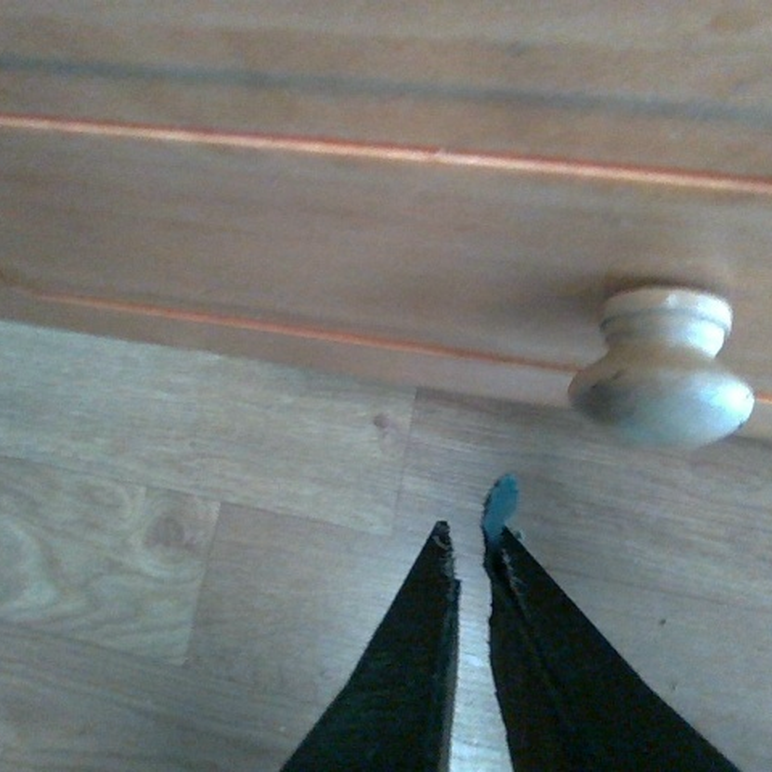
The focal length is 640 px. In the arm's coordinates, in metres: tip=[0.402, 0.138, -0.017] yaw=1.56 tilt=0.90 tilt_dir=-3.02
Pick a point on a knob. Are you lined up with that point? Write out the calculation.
Knob: at (661, 390)
Spot straight below the gripper: (497, 612)
Gap right in the image ≈ 0.028 m
Gap up in the image ≈ 0.014 m
Image right, in the arm's axes = (cos(yaw), sin(yaw)) = (cos(1.56), sin(1.56)) = (0.011, 1.000)
Image up, in the arm's axes = (-sin(yaw), cos(yaw)) = (-1.000, 0.011)
Move = gap right × image right + gap up × image up = 0.028 × (0.011, 1.000) + 0.014 × (-1.000, 0.011) = (-0.014, 0.028) m
Goal = tip + move = (0.402, 0.138) + (-0.014, 0.028) = (0.388, 0.166) m
Length of the move = √((-0.014)² + 0.028²) = 0.031 m
Lined up (within 0.02 m)? 0.031 ≥ 0.02, so no
